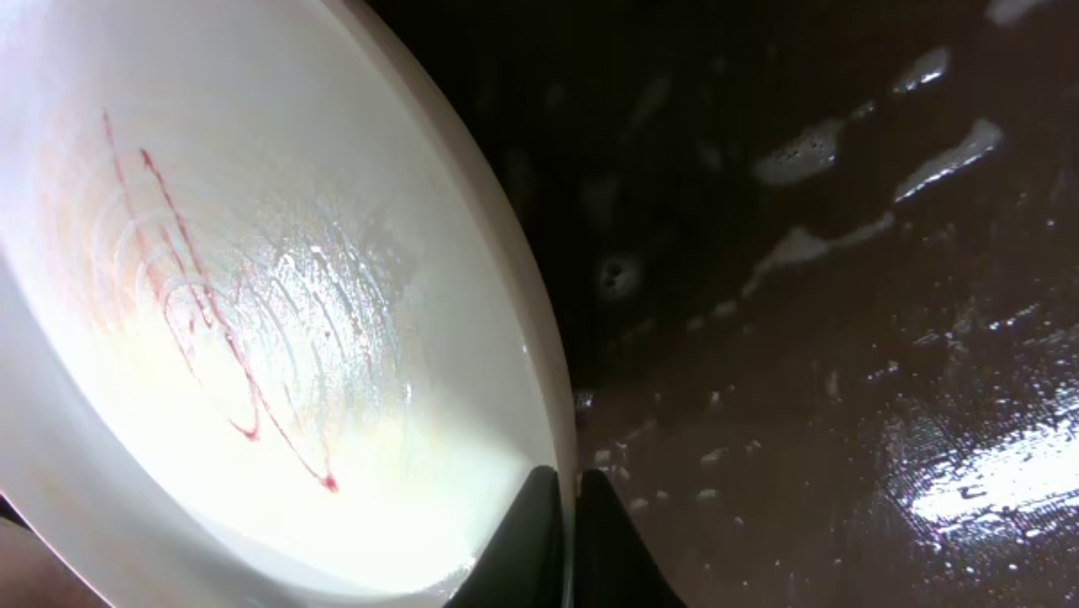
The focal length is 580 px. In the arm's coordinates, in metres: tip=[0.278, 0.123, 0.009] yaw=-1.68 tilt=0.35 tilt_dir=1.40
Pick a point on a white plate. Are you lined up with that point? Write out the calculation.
White plate: at (288, 401)
Where the gripper would land: (594, 439)
Gap right in the image ≈ -0.070 m
Gap up in the image ≈ -0.006 m (as if seen from straight overhead; perspective puts the point's pixel above the landing spot)
Image right, in the arm's axes = (cos(yaw), sin(yaw)) = (cos(-1.68), sin(-1.68)) = (-0.109, -0.994)
Image up, in the arm's axes = (-sin(yaw), cos(yaw)) = (0.994, -0.109)
Move = gap right · image right + gap up · image up = -0.070 · (-0.109, -0.994) + (-0.006) · (0.994, -0.109) = (0.002, 0.070) m
Goal = tip + move = (0.278, 0.123) + (0.002, 0.070) = (0.280, 0.193) m
Distance to move = √(0.002² + 0.070²) = 0.070 m
Lined up (within 0.02 m)? 0.070 ≥ 0.02, so no
